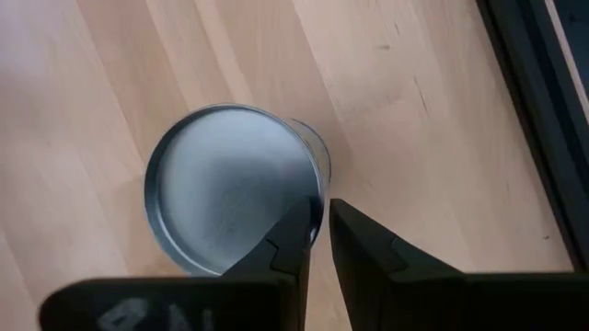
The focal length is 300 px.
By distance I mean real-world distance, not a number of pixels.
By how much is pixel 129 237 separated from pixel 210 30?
0.532 feet

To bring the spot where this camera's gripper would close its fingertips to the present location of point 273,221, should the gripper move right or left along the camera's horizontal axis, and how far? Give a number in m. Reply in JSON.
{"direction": "left", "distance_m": 0.018}

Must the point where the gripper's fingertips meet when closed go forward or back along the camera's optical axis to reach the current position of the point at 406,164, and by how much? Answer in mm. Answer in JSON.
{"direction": "forward", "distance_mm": 79}

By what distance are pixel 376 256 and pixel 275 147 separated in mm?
53

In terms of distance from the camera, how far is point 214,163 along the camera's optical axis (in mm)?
108

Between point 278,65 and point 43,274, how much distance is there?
25.0cm

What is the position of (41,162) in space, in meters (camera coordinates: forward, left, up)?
(0.229, 0.196, 0.002)

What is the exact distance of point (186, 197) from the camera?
110 millimetres

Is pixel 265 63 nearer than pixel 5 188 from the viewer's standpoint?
Yes

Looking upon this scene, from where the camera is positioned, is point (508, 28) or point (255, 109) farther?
point (508, 28)

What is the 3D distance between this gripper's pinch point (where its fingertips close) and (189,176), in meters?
0.051

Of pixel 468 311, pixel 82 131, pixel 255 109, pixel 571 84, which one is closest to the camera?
pixel 468 311

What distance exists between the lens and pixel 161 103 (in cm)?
20.9

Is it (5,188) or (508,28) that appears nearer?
(508,28)

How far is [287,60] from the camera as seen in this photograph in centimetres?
19.3

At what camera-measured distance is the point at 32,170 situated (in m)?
0.231

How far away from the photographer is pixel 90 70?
0.215m

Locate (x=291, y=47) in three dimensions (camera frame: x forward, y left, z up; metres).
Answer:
(0.192, 0.002, 0.076)

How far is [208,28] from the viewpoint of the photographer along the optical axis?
199 mm

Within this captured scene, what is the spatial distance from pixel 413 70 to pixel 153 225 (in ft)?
0.543

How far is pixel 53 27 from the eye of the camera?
216mm

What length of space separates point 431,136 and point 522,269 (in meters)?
0.101

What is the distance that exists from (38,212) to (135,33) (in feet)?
0.531

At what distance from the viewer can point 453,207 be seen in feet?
0.612

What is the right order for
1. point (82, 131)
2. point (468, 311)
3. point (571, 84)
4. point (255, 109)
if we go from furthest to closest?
1. point (82, 131)
2. point (571, 84)
3. point (255, 109)
4. point (468, 311)

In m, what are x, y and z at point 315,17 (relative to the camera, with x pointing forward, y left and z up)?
(0.188, -0.013, 0.094)

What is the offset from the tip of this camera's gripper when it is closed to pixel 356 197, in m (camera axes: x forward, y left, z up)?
(0.086, -0.030, -0.002)
